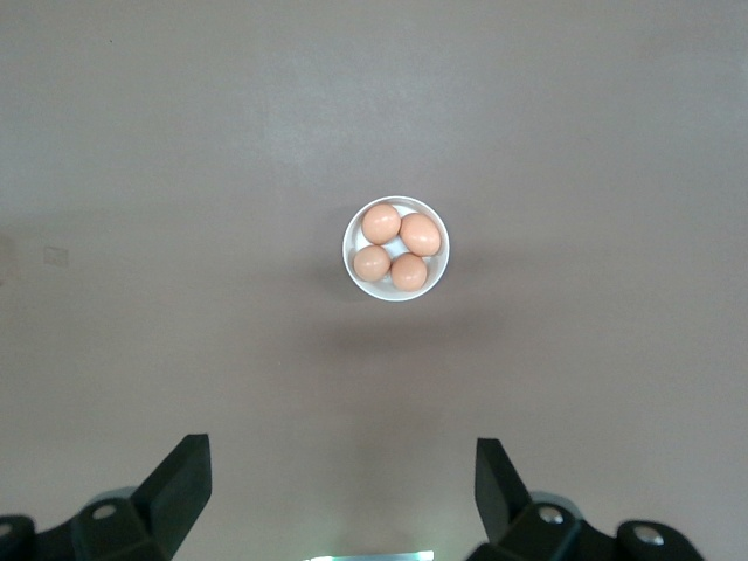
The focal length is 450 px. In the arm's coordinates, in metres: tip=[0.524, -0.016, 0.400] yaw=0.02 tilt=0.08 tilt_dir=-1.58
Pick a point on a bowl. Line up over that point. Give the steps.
Bowl: pixel (382, 289)
Going straight down, the gripper lands at: (364, 273)
Error right in the picture ≈ 0.020 m
Error up in the picture ≈ -0.021 m
Picture right, in the arm's axes = (cos(yaw), sin(yaw)) = (cos(0.02), sin(0.02)) = (1.000, 0.020)
Picture up, in the arm's axes = (-sin(yaw), cos(yaw)) = (-0.020, 1.000)
Move = error right · picture right + error up · picture up = 0.020 · (1.000, 0.020) + (-0.021) · (-0.020, 1.000) = (0.020, -0.021) m
Goal = tip + move = (0.524, -0.016) + (0.020, -0.021) = (0.544, -0.037) m
Distance to move = √(0.020² + (-0.021)²) = 0.029 m
Lined up before the move (within 0.02 m)? 0.029 ≥ 0.02, so no
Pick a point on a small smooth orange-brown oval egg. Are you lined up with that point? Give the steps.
Small smooth orange-brown oval egg: pixel (380, 224)
Going straight down, the gripper lands at: (364, 273)
Error right in the picture ≈ 0.018 m
Error up in the picture ≈ 0.054 m
Picture right, in the arm's axes = (cos(yaw), sin(yaw)) = (cos(0.02), sin(0.02)) = (1.000, 0.020)
Picture up, in the arm's axes = (-sin(yaw), cos(yaw)) = (-0.020, 1.000)
Move = error right · picture right + error up · picture up = 0.018 · (1.000, 0.020) + 0.054 · (-0.020, 1.000) = (0.017, 0.054) m
Goal = tip + move = (0.524, -0.016) + (0.017, 0.054) = (0.541, 0.038) m
Distance to move = √(0.017² + 0.054²) = 0.057 m
Lined up (within 0.02 m)? 0.057 ≥ 0.02, so no
